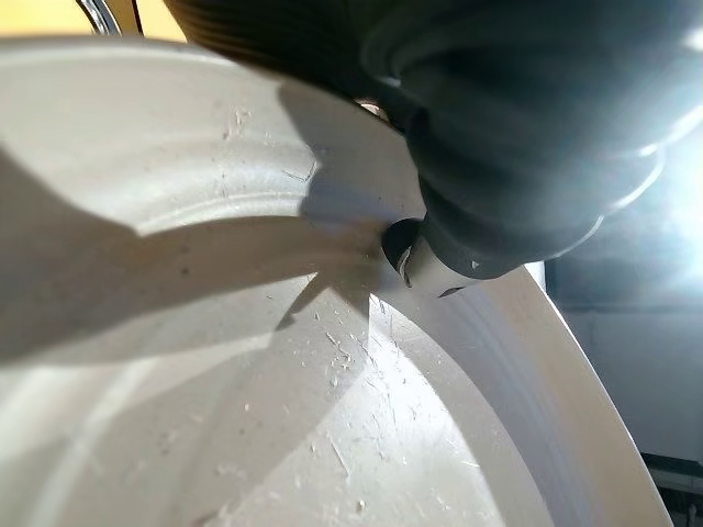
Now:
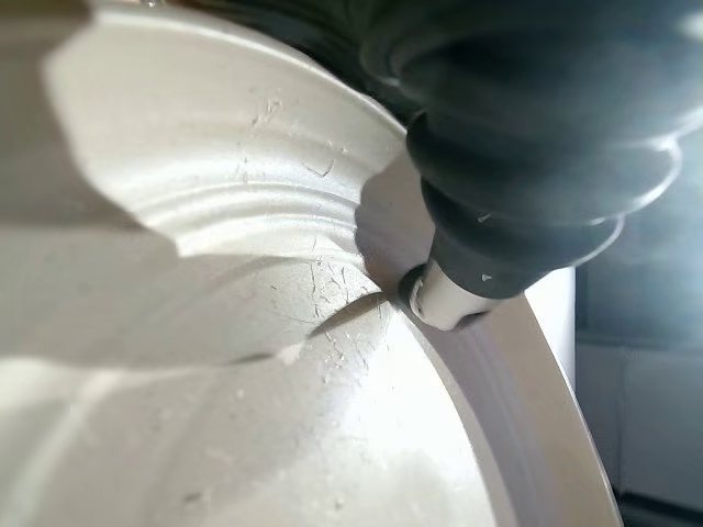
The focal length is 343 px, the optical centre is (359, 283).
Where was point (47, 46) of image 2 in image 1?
out of view
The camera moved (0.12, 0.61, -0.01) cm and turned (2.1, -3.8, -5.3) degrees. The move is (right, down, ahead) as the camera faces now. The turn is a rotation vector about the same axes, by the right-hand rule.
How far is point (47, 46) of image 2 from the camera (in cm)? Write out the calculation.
Same point in image 1: out of view, so can't triangulate
Estimated depth ~ 6.7 cm
